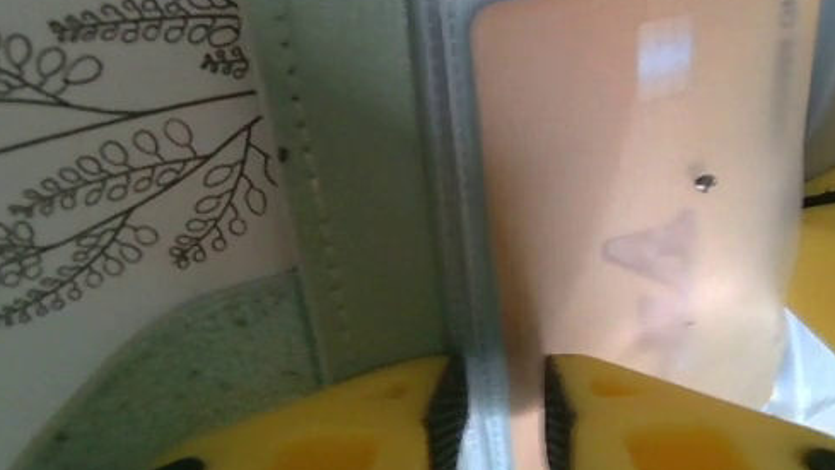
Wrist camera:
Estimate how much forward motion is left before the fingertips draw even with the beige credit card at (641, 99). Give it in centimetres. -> Approx. 1.0 centimetres
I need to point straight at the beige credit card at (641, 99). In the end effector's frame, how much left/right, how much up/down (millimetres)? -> 18 millimetres right and 39 millimetres up
